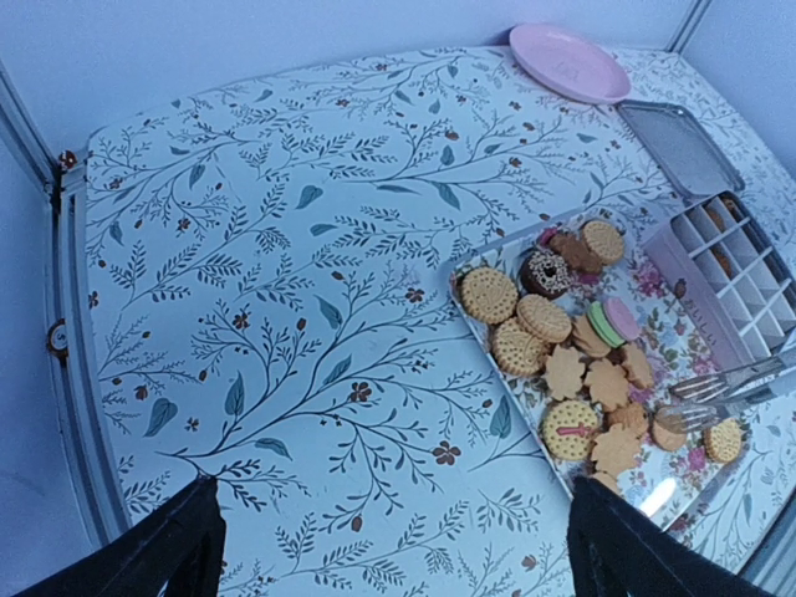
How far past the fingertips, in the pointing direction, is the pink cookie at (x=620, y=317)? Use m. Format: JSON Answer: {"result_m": 0.224}
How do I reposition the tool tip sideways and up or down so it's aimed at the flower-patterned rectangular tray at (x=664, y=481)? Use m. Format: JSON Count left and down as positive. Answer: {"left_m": -0.226, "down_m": 0.177}
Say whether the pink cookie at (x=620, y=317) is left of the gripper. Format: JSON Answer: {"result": false}
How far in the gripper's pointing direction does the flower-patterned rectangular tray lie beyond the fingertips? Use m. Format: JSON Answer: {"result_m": 0.125}
